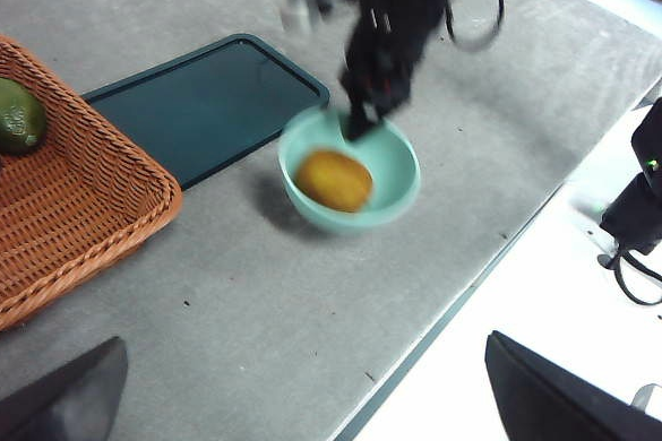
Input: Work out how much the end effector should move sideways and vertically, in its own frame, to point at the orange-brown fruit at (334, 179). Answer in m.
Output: 0.022 m to the right; 0.051 m down
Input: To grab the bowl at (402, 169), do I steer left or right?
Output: right
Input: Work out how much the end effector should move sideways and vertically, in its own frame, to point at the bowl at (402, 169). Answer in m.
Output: 0.086 m to the right; 0.048 m down
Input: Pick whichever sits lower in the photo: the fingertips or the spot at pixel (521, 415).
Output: the spot at pixel (521, 415)
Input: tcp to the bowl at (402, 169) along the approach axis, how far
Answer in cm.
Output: approx. 36.1 cm
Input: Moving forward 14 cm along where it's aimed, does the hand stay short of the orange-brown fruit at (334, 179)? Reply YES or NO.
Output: YES
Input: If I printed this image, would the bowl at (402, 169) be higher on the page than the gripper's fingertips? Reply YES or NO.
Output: YES
